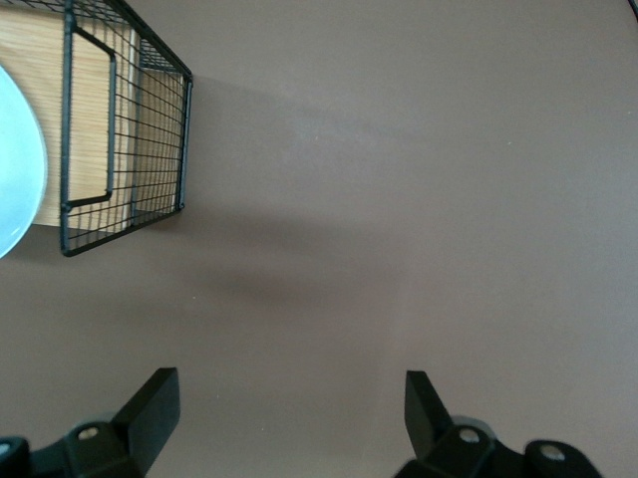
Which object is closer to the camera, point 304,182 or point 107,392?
point 304,182

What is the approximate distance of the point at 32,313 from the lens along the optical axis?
1.520ft

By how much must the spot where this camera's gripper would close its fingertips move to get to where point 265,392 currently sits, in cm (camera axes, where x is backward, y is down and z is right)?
(-34.7, 14.3, -6.3)

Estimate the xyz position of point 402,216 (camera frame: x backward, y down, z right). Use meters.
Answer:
(-0.480, -0.030, 0.100)

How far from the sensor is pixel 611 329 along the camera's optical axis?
53.8cm

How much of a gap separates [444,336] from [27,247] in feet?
1.73

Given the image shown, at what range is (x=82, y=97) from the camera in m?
0.28

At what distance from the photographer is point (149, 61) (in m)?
0.37

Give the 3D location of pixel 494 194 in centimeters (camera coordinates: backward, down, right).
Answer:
(-48.4, -5.8, 21.9)

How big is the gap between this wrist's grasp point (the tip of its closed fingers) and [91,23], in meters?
0.28

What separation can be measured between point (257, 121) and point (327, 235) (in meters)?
0.16

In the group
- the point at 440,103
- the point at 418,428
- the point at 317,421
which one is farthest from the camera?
the point at 317,421

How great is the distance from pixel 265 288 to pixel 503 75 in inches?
15.23

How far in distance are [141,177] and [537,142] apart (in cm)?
45.3

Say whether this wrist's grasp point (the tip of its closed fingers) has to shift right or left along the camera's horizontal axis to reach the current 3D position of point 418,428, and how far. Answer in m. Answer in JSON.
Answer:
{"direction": "right", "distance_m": 0.043}

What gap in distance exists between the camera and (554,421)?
0.56 metres

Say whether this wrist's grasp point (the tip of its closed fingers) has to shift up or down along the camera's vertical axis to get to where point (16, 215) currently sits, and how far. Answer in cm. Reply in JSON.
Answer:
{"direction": "up", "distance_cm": 7.8}

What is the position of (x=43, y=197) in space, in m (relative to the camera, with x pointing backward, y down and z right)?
(-0.285, -0.032, -0.208)

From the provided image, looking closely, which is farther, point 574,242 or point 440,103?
point 574,242

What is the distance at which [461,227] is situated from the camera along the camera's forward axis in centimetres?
48.9

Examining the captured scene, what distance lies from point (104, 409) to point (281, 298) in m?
0.28

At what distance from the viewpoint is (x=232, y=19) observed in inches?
16.54

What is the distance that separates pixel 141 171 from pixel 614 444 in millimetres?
741

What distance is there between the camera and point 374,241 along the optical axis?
1.584 feet

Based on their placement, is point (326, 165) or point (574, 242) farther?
point (574, 242)

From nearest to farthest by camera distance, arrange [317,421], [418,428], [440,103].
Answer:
1. [418,428]
2. [440,103]
3. [317,421]

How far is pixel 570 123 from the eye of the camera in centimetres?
47.5
